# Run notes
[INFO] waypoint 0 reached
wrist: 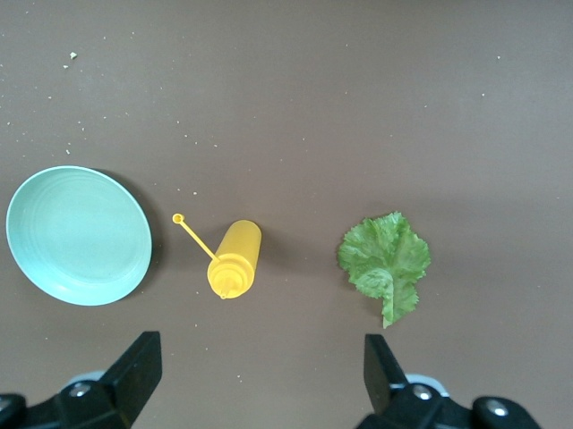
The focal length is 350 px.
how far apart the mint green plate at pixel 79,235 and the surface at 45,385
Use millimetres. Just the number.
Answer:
277
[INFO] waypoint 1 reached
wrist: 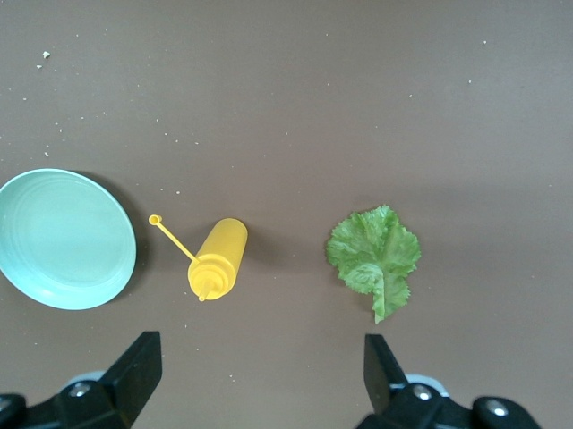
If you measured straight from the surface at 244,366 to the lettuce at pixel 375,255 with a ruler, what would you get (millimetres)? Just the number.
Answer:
266
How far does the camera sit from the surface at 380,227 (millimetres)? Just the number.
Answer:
459
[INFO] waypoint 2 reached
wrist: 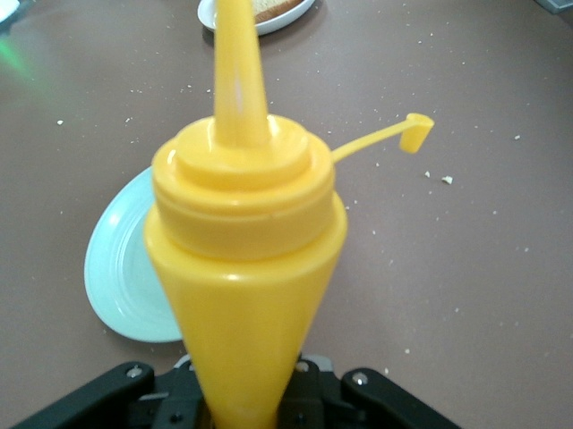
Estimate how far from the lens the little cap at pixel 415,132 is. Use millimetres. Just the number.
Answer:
332
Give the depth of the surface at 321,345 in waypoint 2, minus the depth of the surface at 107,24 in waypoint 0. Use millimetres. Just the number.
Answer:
-171
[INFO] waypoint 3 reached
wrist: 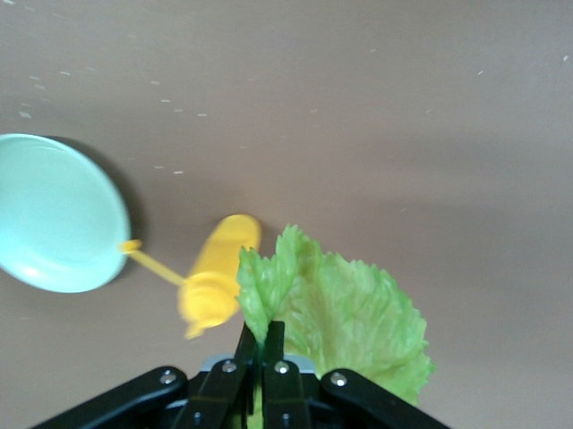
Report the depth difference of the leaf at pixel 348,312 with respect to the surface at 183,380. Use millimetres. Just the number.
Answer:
52
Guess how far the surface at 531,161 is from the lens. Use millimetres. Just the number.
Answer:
352
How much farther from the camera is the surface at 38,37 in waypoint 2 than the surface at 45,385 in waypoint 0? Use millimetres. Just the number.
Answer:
144
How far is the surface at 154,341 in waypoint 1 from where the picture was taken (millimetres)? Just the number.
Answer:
143
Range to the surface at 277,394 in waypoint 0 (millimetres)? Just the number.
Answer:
552
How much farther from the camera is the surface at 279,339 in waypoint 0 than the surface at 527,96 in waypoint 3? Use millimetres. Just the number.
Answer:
197
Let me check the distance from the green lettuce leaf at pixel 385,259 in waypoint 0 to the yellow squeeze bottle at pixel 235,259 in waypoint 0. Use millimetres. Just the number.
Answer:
230
